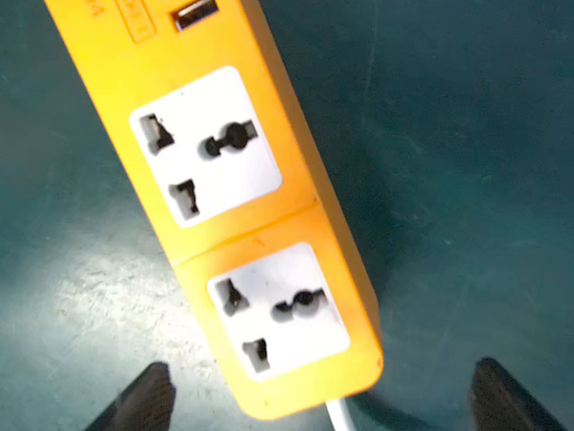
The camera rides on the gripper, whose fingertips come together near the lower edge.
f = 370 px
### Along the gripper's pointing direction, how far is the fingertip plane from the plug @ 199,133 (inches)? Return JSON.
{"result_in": 1.4}

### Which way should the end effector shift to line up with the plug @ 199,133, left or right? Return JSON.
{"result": "left"}

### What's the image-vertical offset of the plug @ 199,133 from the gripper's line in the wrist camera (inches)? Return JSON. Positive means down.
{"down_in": -2.0}

